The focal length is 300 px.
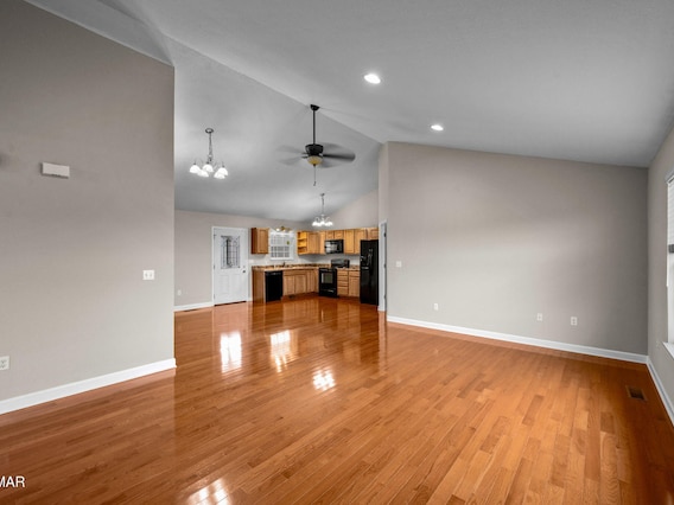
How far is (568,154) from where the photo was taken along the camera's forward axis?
3520mm

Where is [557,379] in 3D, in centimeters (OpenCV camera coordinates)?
(233, 135, 304)

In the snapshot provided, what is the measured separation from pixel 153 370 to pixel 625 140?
532cm

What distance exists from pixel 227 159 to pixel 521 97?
15.3 ft

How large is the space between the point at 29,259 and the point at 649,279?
20.7ft

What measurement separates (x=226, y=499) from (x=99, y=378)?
2278mm

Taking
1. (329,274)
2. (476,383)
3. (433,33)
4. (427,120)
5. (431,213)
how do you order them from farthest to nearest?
(329,274), (431,213), (427,120), (476,383), (433,33)

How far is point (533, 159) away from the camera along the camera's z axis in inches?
162

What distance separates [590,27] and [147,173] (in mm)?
3874

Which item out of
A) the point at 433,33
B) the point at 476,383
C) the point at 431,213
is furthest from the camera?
the point at 431,213

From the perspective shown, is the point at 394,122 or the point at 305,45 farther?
the point at 394,122

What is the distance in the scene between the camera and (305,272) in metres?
9.28

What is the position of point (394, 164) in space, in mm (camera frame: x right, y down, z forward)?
(1072, -1620, 5454)

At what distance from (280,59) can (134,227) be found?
7.54 ft

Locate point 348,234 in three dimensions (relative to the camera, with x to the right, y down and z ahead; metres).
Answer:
(0.36, -0.53, 8.75)

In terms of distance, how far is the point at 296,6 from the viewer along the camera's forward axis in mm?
2054

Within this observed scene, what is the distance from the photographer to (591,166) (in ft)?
12.1

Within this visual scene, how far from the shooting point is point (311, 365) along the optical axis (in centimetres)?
353

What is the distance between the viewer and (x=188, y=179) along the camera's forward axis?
597cm

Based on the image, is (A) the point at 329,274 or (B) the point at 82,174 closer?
(B) the point at 82,174

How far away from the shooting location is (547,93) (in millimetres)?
2156

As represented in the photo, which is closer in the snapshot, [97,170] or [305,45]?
[305,45]

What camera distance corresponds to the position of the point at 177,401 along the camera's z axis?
277 cm
